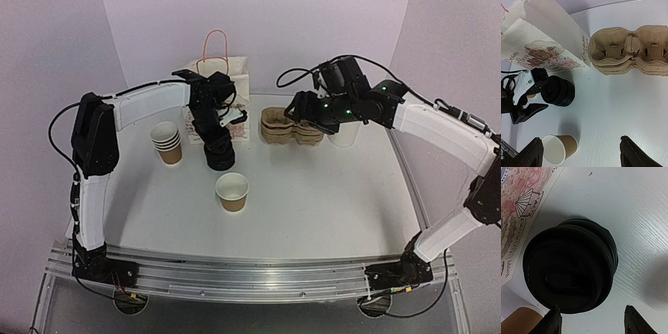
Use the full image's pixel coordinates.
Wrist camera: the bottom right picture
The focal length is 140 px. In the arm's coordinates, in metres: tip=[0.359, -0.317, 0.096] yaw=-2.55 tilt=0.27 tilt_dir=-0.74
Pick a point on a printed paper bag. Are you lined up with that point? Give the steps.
Printed paper bag: at (501, 208)
Going straight down, the gripper lands at: (595, 299)
Offset right in the image ≈ -0.080 m
Offset up in the image ≈ 0.080 m
Image right, in the arm's axes = (cos(yaw), sin(yaw)) = (cos(-2.55), sin(-2.55)) = (-0.830, -0.558)
Image up, in the arm's axes = (-sin(yaw), cos(yaw)) = (0.558, -0.830)
Move = offset right × image right + offset up × image up = -0.080 × (-0.830, -0.558) + 0.080 × (0.558, -0.830) = (0.111, -0.022) m
New position = tip + move = (0.359, -0.317) + (0.111, -0.022) = (0.470, -0.339) m
Length of the move = √(0.111² + (-0.022)²) = 0.113 m
Lined up (within 0.02 m)? 0.113 ≥ 0.02, so no
